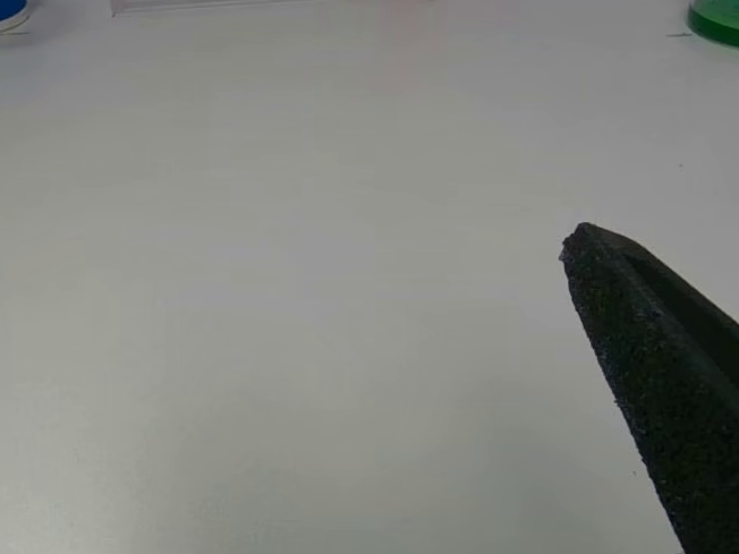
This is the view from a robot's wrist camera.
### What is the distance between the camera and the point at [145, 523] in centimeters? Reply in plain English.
22.0 centimeters or so.

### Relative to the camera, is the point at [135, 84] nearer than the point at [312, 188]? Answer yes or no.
no

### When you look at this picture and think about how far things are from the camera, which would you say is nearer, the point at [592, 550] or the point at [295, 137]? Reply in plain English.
The point at [592, 550] is closer.

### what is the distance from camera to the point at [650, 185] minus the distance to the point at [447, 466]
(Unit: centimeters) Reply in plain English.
by 12.6 centimeters

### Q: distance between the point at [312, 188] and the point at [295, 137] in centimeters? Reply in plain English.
Somewhere around 4.6 centimeters.

